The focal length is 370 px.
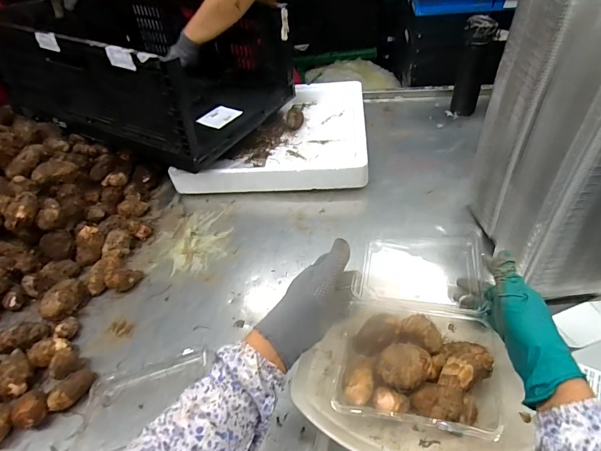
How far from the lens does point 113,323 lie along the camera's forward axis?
0.693 m

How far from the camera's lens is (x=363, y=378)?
39.2 cm

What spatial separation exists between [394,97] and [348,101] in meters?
0.177

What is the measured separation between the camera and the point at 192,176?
0.842m

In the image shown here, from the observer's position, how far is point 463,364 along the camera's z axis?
1.245 ft

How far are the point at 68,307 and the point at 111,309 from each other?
67mm

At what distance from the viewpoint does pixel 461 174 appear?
0.834 m

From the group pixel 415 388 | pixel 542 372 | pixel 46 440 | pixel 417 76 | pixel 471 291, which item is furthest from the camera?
pixel 417 76

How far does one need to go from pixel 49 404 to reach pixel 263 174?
1.733 feet

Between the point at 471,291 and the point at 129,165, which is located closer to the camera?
the point at 471,291

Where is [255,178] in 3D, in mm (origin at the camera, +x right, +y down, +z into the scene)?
(-96, -102, 826)

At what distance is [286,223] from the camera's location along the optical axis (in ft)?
2.610

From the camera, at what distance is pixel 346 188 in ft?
2.763

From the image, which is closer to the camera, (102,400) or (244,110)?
(102,400)

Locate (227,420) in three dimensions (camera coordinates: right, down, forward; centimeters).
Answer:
(-6.2, 16.9, 32.9)

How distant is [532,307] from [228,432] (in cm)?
31.2

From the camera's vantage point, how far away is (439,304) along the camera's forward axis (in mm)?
463

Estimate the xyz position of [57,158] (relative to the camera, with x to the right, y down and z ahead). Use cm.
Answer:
(-51.6, -14.3, 84.3)

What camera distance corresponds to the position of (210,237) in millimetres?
786

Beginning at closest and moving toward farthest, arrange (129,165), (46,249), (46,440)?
(46,440), (46,249), (129,165)

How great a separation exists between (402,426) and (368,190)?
53.0cm

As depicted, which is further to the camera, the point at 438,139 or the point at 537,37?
the point at 438,139

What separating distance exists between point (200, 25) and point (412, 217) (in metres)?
0.654
